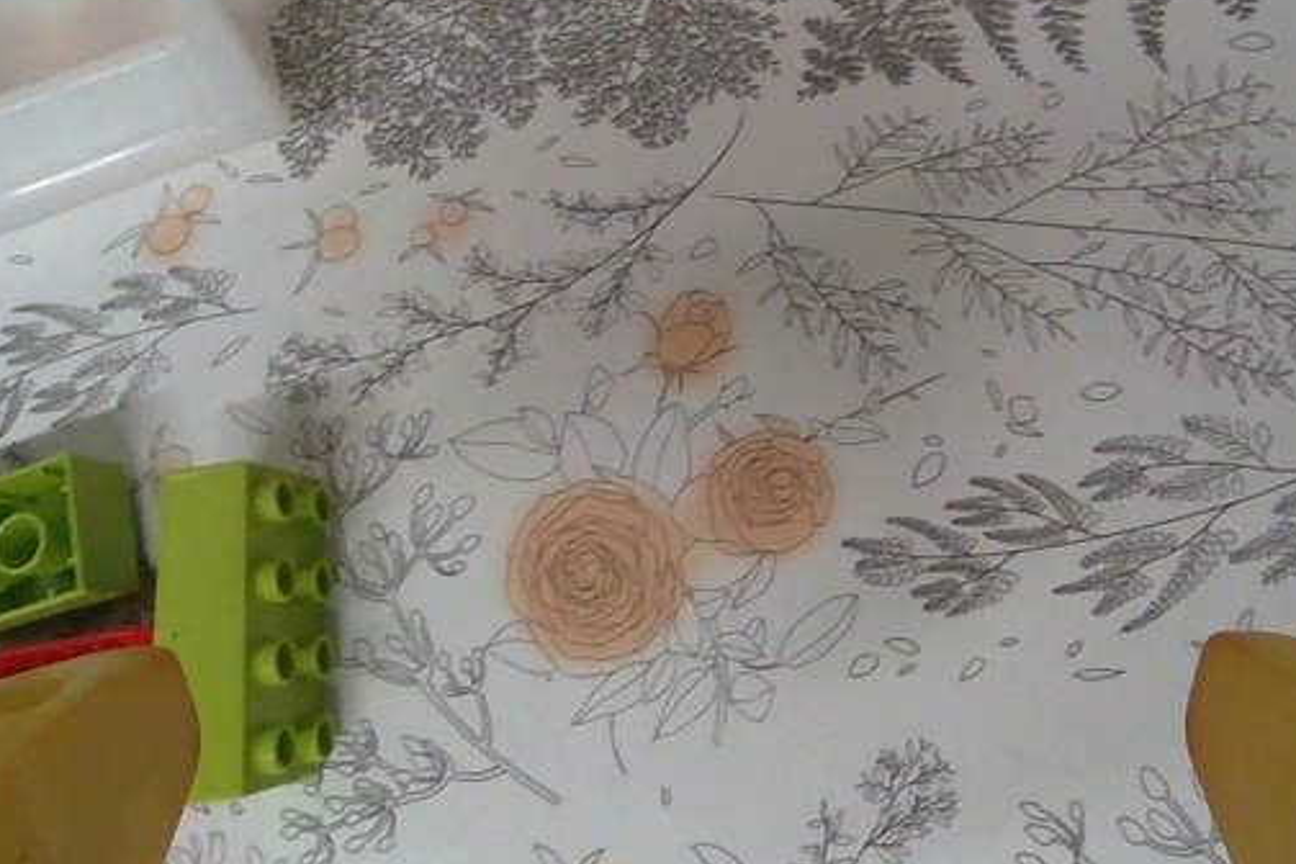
Okay, and how long is the green lego located at (x=248, y=574)? In cm, please.
6 centimeters
I'm about to grab the green lego located at (x=248, y=574). How wide is it? In cm, please.
3 centimeters
